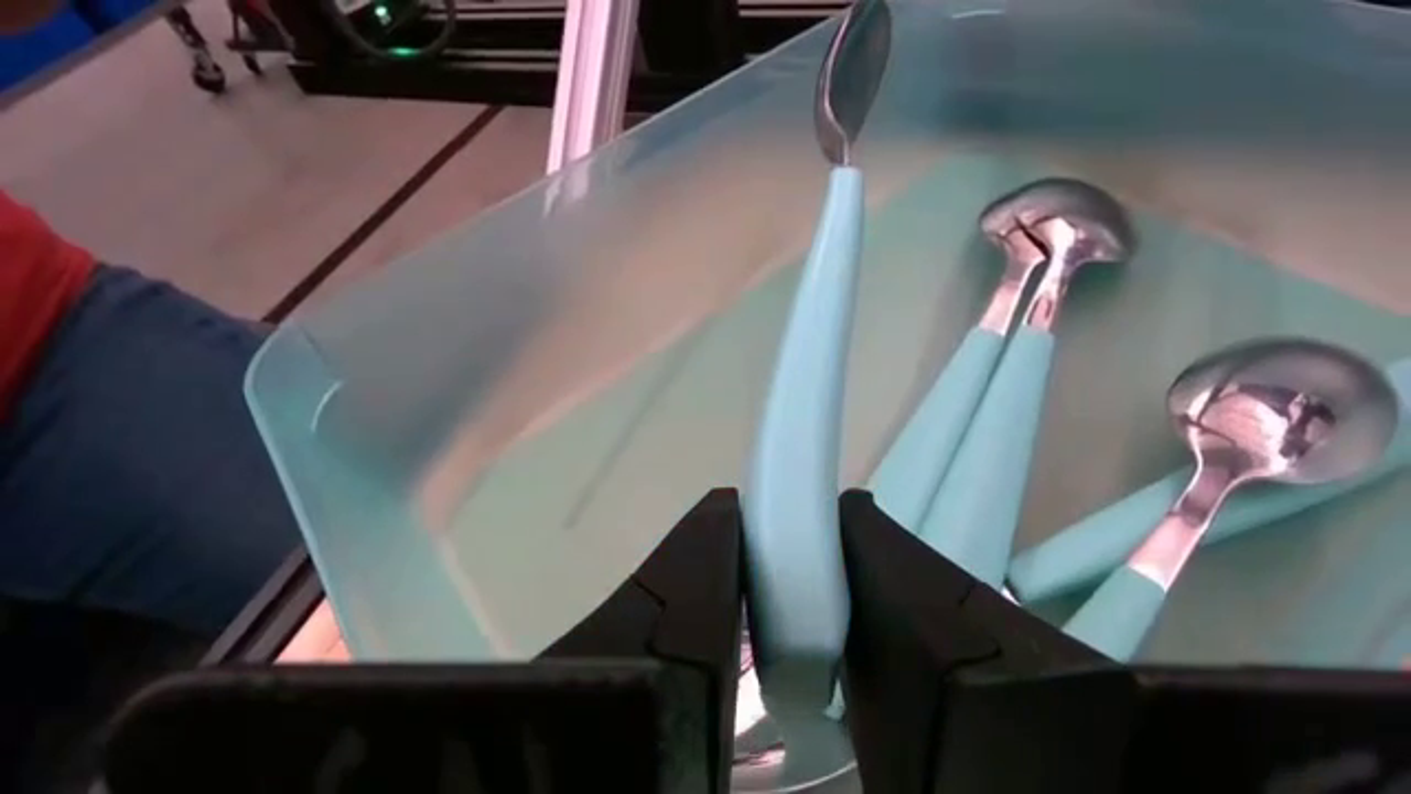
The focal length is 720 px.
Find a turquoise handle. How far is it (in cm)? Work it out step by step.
Position in the image: (905, 484)
Opposite edges: (915, 412), (963, 435)
Apparent size = sqrt((963 - 915)^2 + (435 - 412)^2) = 53 px
Physical size ≈ 1.3 cm
Depth = focal length * physical size / apparent size = 720 * 1.3 / 53 = 17.7 cm
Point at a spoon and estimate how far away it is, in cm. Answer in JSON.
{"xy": [1282, 404], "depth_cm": 16.4}
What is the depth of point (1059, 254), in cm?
21.4
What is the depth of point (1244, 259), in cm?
21.3
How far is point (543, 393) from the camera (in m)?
0.233
